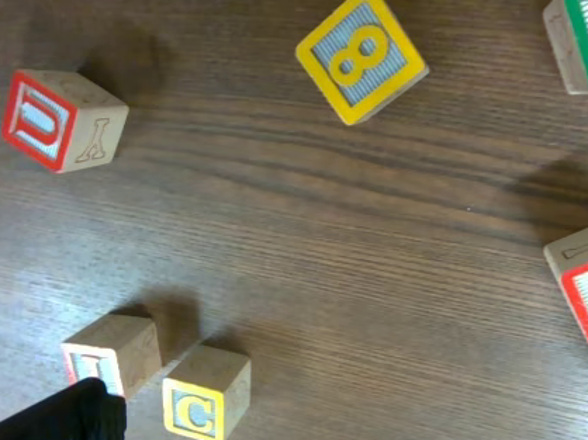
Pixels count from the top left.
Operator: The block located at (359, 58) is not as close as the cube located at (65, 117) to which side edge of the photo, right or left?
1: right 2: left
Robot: 2
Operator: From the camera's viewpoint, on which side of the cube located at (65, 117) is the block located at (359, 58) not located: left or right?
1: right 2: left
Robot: 2
